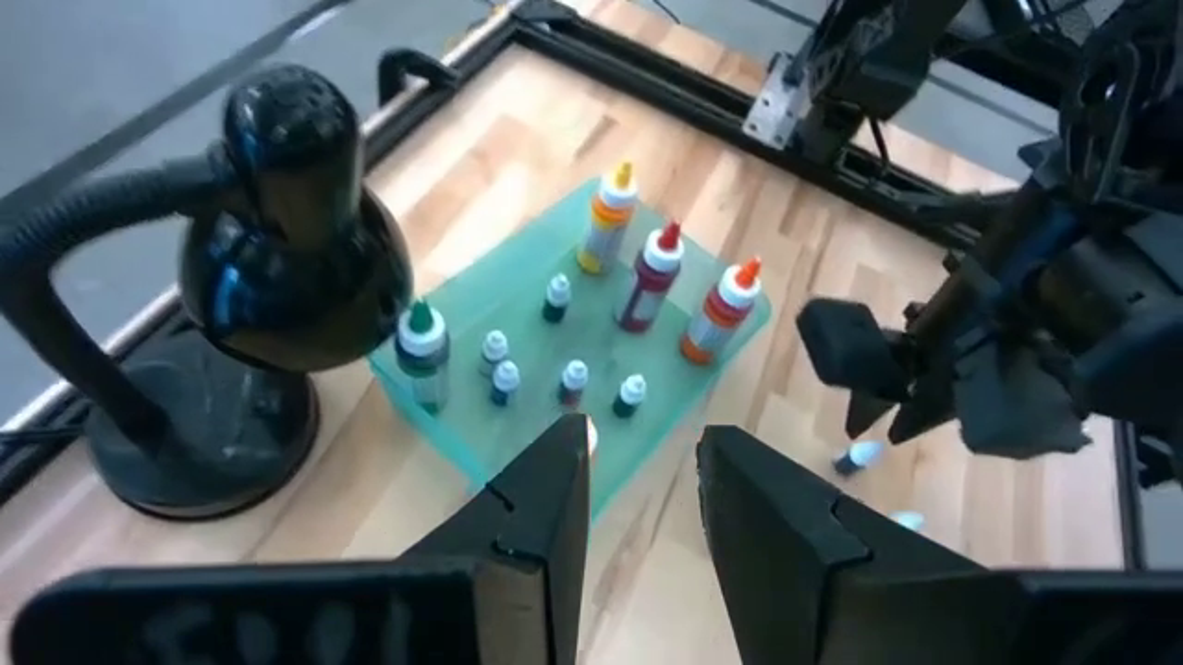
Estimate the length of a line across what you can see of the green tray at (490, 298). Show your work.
True size ≈ 21.2 cm
Edge pixels: (477, 263), (667, 432)
Apparent size = √((667 - 477)² + (432 - 263)²) = 254 px
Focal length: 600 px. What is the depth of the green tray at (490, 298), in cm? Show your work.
Depth = focal length · true size / apparent size = 600 · 21.2 / 254 = 50.1 cm
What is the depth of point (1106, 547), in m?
0.489
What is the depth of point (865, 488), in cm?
47.4
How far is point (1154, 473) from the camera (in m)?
0.716
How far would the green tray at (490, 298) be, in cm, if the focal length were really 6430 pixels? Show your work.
Depth = focal length · true size / apparent size = 6430 · 21.2 / 254 = 536.7 cm
